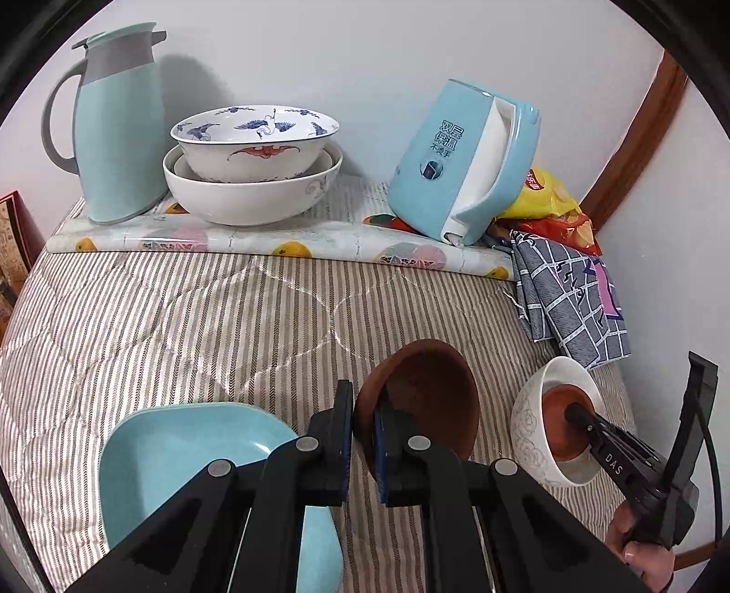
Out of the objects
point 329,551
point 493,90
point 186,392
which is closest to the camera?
point 329,551

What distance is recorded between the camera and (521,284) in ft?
1.033

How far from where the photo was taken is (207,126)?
256 millimetres

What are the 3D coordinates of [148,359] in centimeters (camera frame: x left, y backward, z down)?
(17.1, -17.1, 4.6)

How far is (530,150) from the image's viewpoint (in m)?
0.204

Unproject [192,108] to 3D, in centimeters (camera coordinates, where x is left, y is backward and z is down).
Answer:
(23.2, -27.0, -26.5)

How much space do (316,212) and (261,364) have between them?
19.9 centimetres

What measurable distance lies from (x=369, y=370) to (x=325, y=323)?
0.055 meters

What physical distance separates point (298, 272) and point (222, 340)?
0.097 metres

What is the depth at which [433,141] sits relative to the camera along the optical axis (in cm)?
27.6

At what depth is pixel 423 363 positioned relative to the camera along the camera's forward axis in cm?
12.4

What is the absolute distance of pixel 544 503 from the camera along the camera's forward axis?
0.044 meters

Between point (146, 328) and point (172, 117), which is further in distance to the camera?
point (172, 117)

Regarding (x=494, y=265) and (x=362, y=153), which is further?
(x=362, y=153)

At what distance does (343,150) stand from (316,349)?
0.306 m

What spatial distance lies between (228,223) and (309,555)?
0.882ft

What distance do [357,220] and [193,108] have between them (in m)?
0.289

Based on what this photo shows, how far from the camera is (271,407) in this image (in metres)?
0.182

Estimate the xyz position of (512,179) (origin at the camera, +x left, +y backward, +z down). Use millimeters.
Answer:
(-135, -218, -110)

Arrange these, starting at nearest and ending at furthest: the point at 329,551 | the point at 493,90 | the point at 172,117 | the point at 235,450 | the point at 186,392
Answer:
the point at 329,551
the point at 235,450
the point at 186,392
the point at 493,90
the point at 172,117

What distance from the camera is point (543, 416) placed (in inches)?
7.61

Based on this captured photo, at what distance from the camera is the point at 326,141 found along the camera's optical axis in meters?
0.242
